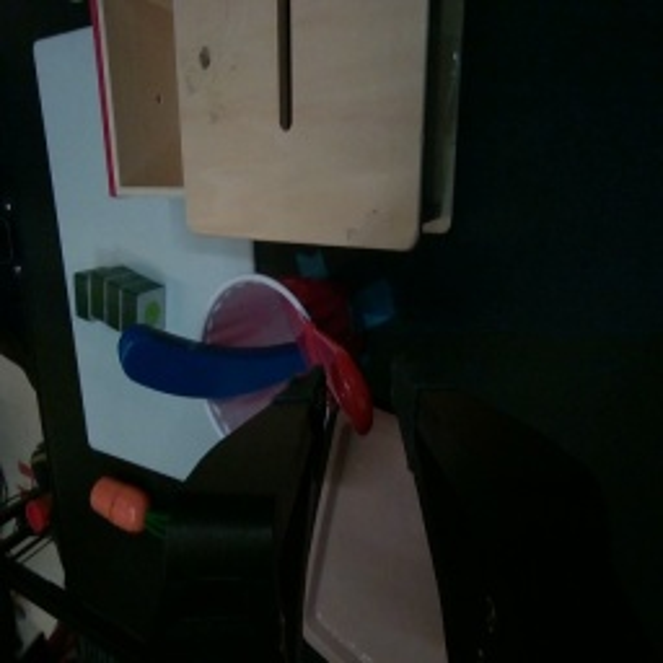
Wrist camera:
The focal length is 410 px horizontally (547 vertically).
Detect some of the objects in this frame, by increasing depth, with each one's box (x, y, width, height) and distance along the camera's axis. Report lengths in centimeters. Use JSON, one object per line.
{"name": "blue spoon", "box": [119, 324, 189, 75], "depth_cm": 23.5}
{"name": "wooden box", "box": [91, 0, 93, 194], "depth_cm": 30.2}
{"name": "pink tray", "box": [303, 409, 145, 254], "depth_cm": 38.9}
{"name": "green block", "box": [122, 277, 44, 52], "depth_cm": 39.9}
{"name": "green block", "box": [75, 269, 18, 52], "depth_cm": 41.8}
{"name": "orange toy carrot", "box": [91, 477, 59, 57], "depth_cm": 48.6}
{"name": "white board", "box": [34, 28, 220, 451], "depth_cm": 49.4}

